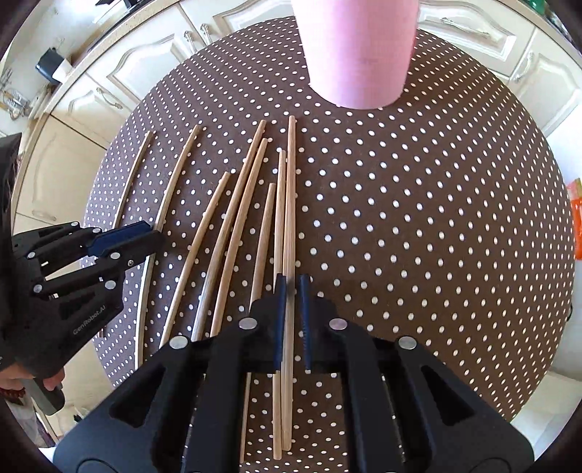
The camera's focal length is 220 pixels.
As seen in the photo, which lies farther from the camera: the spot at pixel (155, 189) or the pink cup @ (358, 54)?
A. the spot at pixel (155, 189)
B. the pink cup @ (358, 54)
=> A
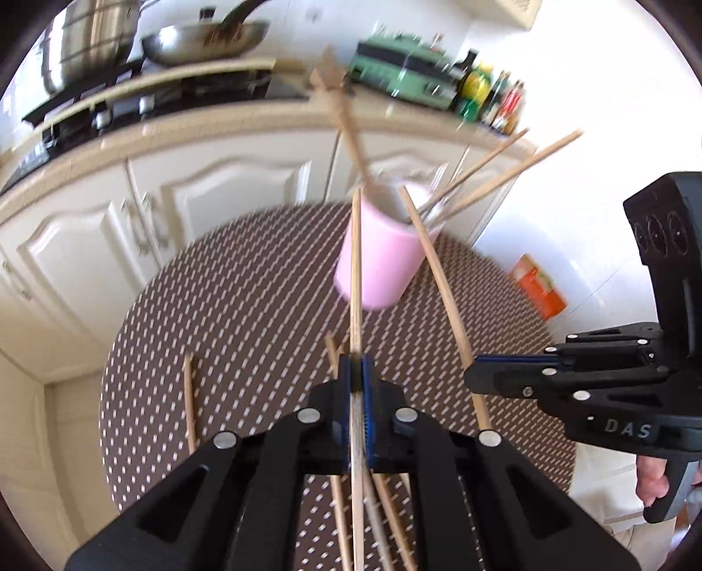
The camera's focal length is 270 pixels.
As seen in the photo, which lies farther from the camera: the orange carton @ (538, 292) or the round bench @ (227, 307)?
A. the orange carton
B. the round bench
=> A
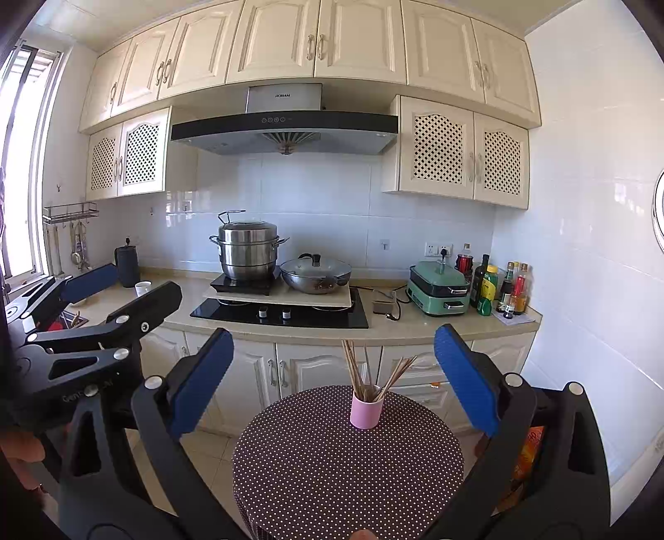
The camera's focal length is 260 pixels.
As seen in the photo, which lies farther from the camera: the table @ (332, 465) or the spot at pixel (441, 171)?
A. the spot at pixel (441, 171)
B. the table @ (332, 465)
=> A
